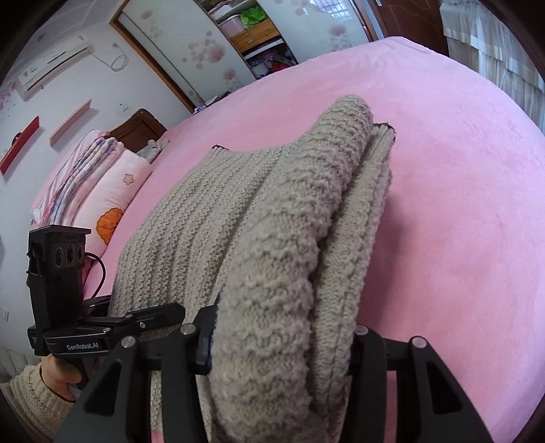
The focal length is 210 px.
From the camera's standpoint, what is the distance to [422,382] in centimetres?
4.3

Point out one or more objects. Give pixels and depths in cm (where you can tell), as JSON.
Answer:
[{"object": "bed", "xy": [459, 204]}, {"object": "sweater", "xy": [272, 222], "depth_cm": 7.6}]

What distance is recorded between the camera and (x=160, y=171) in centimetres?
85.7

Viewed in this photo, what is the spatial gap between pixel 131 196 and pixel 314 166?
1.119m

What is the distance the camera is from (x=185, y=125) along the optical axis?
1327mm

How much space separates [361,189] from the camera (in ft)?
0.306

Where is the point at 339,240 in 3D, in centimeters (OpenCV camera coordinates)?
(2.7, 0.2, 8.2)

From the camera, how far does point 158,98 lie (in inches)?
63.12

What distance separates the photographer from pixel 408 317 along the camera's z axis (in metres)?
0.136

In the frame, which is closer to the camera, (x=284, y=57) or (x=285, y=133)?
(x=285, y=133)

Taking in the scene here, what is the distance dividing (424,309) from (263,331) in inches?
5.91

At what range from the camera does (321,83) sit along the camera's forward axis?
51.4 centimetres

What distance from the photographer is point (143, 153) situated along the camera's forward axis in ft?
4.052

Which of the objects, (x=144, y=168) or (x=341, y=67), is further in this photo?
(x=144, y=168)

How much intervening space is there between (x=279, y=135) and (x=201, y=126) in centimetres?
78.7

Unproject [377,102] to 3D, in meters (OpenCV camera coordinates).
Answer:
(0.204, -0.260, 0.313)

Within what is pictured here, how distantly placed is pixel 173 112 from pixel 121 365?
243.5 cm
